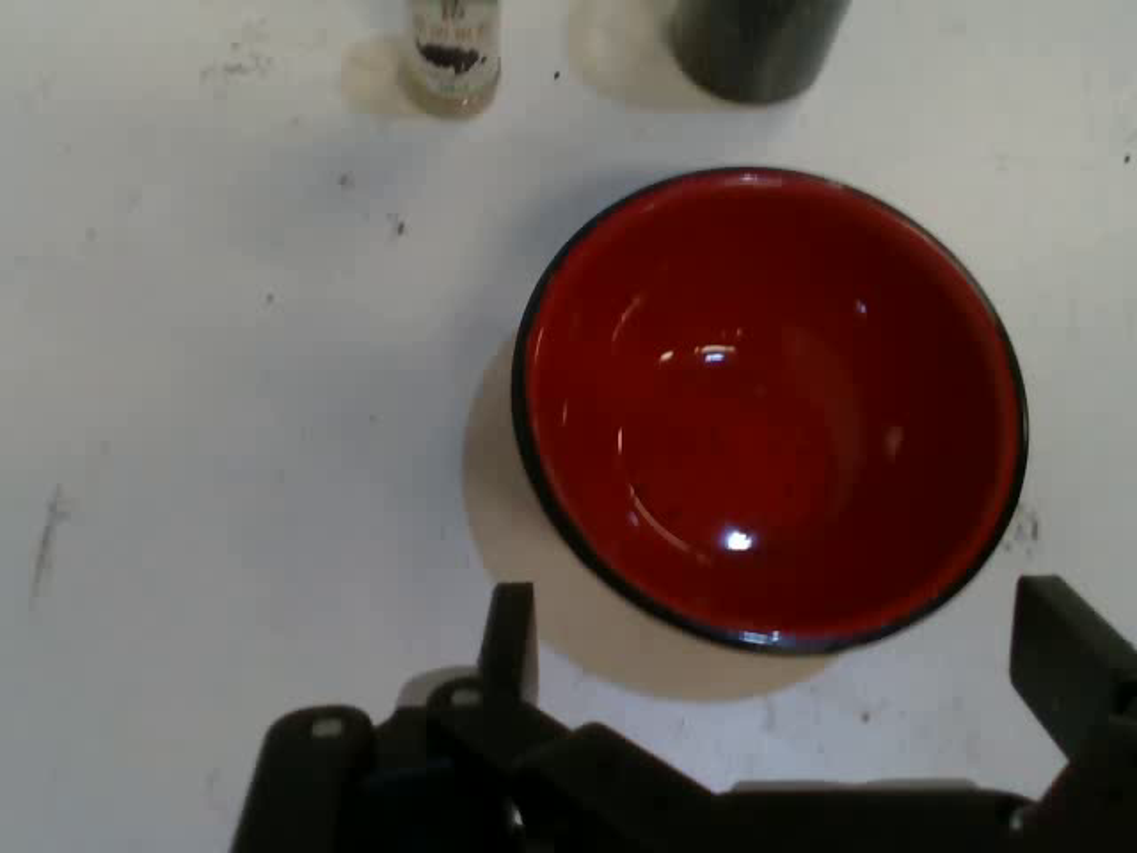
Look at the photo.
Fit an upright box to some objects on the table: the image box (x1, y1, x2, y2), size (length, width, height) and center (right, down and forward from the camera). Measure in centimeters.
- red bowl: [513, 169, 1027, 652]; [15.2, 15.0, 5.9]; [6.0, 0.0, 35.3] cm

